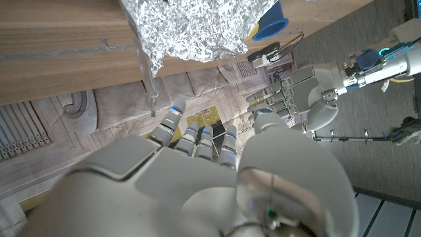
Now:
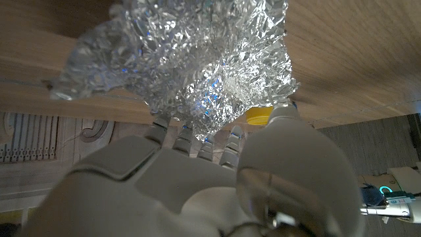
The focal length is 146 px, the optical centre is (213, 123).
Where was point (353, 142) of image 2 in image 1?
[344, 44]
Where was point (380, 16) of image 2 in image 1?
out of view
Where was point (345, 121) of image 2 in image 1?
[335, 15]
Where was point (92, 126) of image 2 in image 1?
[71, 100]
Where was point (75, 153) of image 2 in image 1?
[68, 131]
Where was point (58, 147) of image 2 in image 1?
[49, 131]
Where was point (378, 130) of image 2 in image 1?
[370, 21]
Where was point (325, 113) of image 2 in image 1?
[314, 9]
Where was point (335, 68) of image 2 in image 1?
out of view
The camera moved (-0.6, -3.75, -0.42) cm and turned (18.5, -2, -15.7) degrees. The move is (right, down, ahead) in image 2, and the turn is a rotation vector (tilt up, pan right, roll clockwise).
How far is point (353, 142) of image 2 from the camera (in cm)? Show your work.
Match in image 1: (344, 44)
Lens distortion: small, but non-square pixels can throw off triangulation
Depth by eye ≈ 125.9 cm
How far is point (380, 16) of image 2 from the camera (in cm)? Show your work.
Match in image 1: out of view, so can't triangulate
Depth by eye ≈ 14.0 cm
